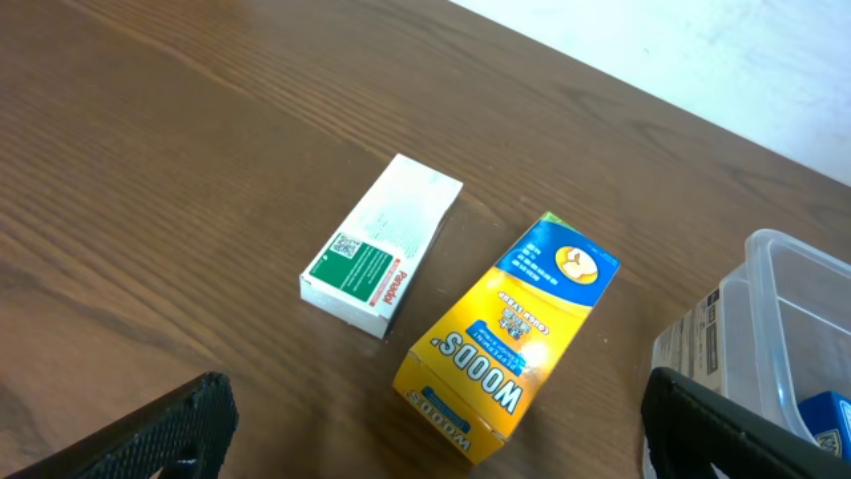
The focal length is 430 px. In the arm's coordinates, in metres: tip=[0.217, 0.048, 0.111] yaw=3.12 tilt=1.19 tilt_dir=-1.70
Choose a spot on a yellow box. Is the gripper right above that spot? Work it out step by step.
Yellow box: at (512, 331)
Spot straight below the gripper: below the picture
Offset right in the picture ≈ 0.066 m
Offset up in the picture ≈ 0.069 m
Picture right, in the arm's axes = (cos(yaw), sin(yaw)) = (cos(3.12), sin(3.12)) = (-1.000, 0.022)
Picture up, in the arm's axes = (-sin(yaw), cos(yaw)) = (-0.022, -1.000)
Move = offset right · picture right + offset up · picture up = 0.066 · (-1.000, 0.022) + 0.069 · (-0.022, -1.000) = (-0.068, -0.068) m
Goal = tip + move = (0.217, 0.048) + (-0.068, -0.068) = (0.149, -0.020) m
Distance to move = √((-0.068)² + (-0.068)²) = 0.096 m
Lined up (within 0.02 m)? 0.096 ≥ 0.02, so no
